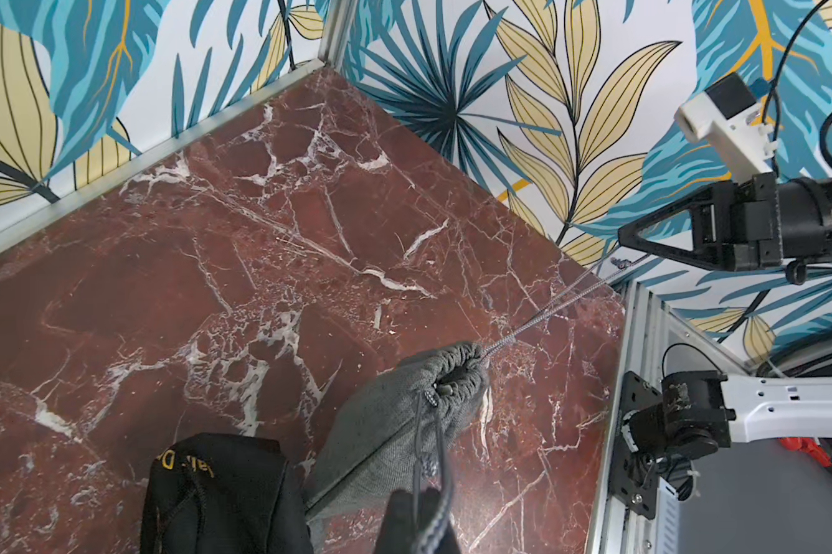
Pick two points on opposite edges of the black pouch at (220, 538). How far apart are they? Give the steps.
Physical span ≈ 13.4 cm
Edges: (140, 538), (309, 538)
Apparent span = 309 − 140 = 169 px
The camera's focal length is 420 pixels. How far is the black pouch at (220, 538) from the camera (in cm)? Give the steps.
Distance = focal length × physical span ÷ apparent span = 420 × 13.4 ÷ 169 = 33.3 cm
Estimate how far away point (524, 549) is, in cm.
48.2
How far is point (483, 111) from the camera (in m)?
0.773
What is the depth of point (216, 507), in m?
0.321
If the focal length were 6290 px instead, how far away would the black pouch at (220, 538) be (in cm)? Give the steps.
Distance = focal length × physical span ÷ apparent span = 6290 × 13.4 ÷ 169 = 498.7 cm
